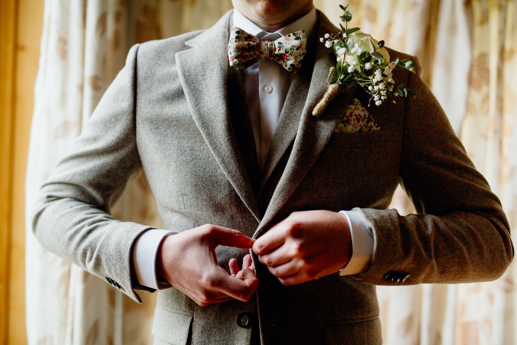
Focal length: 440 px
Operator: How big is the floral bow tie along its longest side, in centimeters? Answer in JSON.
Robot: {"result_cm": 11.7}
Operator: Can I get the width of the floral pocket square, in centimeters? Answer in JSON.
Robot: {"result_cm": 5.3}
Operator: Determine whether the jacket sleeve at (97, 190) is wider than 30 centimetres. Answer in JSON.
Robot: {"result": false}
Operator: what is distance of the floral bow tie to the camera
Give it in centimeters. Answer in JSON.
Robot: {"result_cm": 67.3}
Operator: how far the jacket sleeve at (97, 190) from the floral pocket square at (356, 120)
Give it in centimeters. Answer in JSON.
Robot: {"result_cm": 41.6}
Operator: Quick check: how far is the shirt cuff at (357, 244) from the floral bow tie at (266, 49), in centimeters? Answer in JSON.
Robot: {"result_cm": 32.1}
